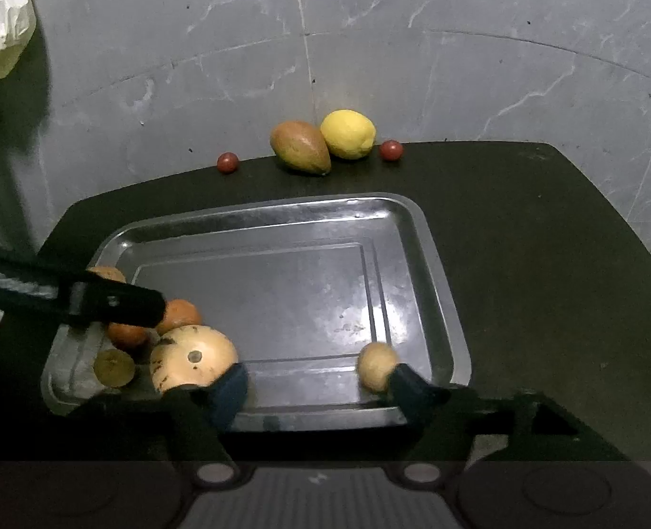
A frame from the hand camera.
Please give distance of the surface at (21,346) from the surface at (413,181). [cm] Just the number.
43.5
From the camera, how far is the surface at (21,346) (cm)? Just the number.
23.5
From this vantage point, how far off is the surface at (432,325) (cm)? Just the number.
21.5
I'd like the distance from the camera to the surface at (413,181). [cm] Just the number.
34.9
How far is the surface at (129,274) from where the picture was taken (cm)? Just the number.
28.8
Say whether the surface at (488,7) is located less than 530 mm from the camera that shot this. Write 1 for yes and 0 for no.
1
